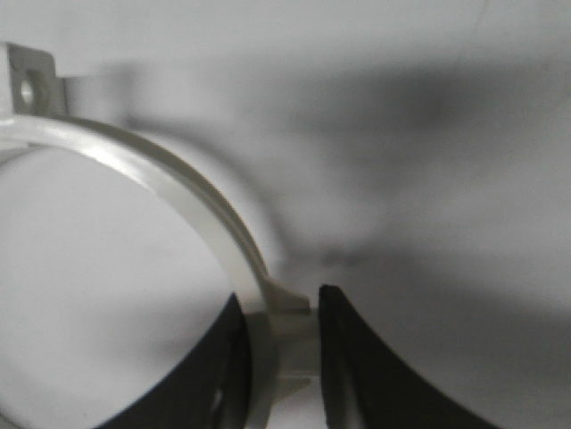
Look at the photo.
How far from the surface at 566,113 is the surface at 160,389?
130 mm
Determine whether the surface at 566,113 is positioned at a distance of less than 60 mm from the camera.
No
The surface at 160,389 vs the surface at 360,120, which is nearer the lens?
The surface at 160,389
How far is the surface at 298,349 from where the picture was taken?
103 mm
Please identify which of the surface at 549,74 and the surface at 318,347 is nearest the camera.
The surface at 318,347
How far away does the surface at 441,54 sit from the point where this was shot?
128 mm
Roughly how far is the surface at 360,120 from the surface at 298,349 in the actual scene?
69 mm
